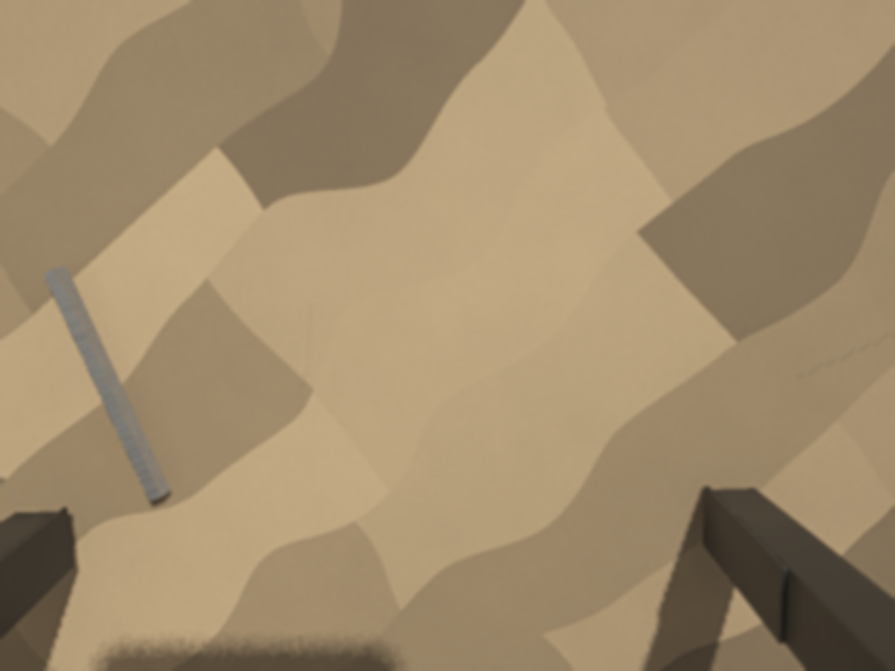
* **fingertip-to-spot at (14, 119) distance:** 87 millimetres
* **Hand cam up/down from the gripper axis for the driver bit at (107, 381):** up
* **the driver bit at (107, 381) horizontal side vs hand:** left
